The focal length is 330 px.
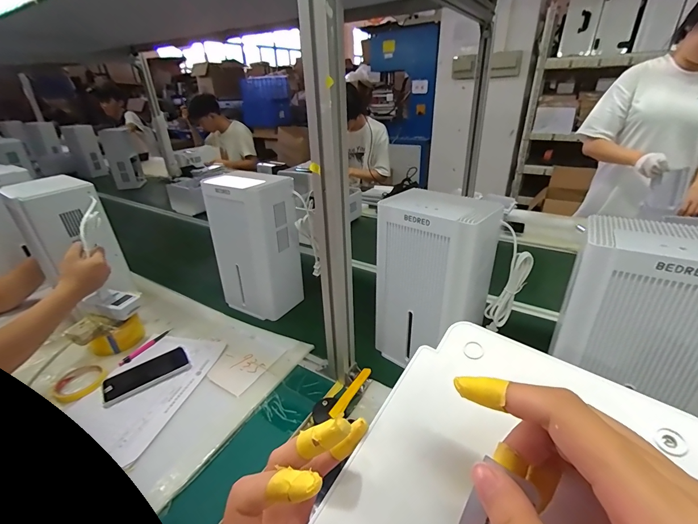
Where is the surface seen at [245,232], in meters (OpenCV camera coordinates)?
(-0.250, -0.072, 0.805)

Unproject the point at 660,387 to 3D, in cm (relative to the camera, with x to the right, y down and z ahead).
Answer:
(41.8, 16.8, 44.9)

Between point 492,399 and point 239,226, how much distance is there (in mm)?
752

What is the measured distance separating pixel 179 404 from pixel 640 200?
62.08 inches

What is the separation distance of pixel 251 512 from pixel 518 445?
0.410ft

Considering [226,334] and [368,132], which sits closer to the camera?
[226,334]

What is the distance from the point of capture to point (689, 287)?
39.8cm

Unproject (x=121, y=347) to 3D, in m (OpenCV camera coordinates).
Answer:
(-0.548, 0.205, 0.805)

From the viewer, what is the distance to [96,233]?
0.744m

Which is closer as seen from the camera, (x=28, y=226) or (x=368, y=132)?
(x=28, y=226)

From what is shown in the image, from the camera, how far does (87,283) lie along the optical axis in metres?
0.715

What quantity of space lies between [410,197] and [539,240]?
33.53 inches

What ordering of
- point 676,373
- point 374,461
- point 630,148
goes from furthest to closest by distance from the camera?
point 630,148 → point 676,373 → point 374,461

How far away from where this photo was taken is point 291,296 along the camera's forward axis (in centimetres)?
92.1

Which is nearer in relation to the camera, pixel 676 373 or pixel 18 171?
pixel 676 373

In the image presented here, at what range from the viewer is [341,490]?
173mm

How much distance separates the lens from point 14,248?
121.7cm

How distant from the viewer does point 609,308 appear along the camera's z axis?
0.453 metres

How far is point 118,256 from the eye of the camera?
86.9 cm

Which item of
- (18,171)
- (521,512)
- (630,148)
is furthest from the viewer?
(630,148)

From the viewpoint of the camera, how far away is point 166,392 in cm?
66.7

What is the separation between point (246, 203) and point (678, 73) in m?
1.606

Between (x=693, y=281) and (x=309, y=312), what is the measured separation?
75.8cm
